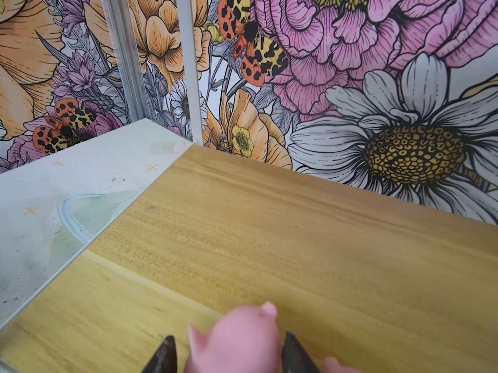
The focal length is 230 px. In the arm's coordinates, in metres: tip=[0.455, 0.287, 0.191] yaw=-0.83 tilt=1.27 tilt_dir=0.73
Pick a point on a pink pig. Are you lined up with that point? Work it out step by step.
Pink pig: at (234, 360)
Going straight down, the gripper lands at: (226, 347)
Offset right in the picture ≈ 0.002 m
Offset up in the picture ≈ -0.008 m
Picture right, in the arm's axes = (cos(yaw), sin(yaw)) = (cos(-0.83), sin(-0.83)) = (0.675, -0.738)
Picture up, in the arm's axes = (-sin(yaw), cos(yaw)) = (0.738, 0.675)
Move = offset right · picture right + offset up · picture up = 0.002 · (0.675, -0.738) + (-0.008) · (0.738, 0.675) = (-0.005, -0.007) m
Target = tip + move = (0.455, 0.287) + (-0.005, -0.007) = (0.450, 0.280) m
Length of the move = √((-0.005)² + (-0.007)²) = 0.009 m
Lined up (within 0.02 m)? 0.009 < 0.02, so yes
